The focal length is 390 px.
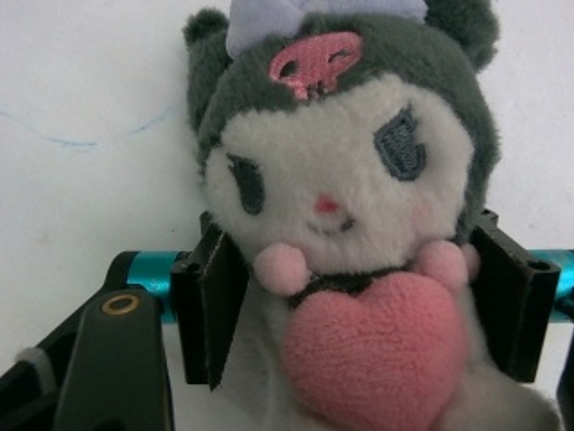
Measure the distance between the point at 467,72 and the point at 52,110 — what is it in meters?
0.11

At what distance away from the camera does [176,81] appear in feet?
0.40

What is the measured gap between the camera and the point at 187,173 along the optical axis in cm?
11.7

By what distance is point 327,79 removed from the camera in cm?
7.2

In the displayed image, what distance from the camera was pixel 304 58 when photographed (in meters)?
0.08

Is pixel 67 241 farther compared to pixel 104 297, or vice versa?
pixel 67 241

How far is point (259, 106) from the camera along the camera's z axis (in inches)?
2.99

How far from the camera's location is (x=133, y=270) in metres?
0.08

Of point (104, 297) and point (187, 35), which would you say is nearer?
point (104, 297)

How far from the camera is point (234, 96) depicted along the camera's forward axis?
0.263ft

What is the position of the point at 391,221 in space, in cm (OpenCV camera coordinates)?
(1.9, 0.1, 6.9)

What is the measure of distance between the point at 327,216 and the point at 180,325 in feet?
0.11

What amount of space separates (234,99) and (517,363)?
77 mm

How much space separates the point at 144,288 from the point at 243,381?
0.137ft

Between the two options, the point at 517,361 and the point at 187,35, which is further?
the point at 187,35

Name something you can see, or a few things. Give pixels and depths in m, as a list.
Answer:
- plush toy (345,223): 0.062 m

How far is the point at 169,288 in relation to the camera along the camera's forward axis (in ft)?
0.24

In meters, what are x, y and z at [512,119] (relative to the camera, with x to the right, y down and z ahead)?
(0.076, -0.033, 0.129)
